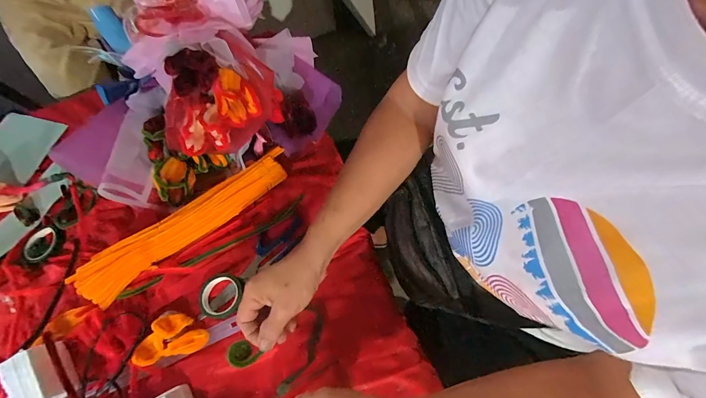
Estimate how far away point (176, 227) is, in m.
0.428
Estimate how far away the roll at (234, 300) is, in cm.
42.5
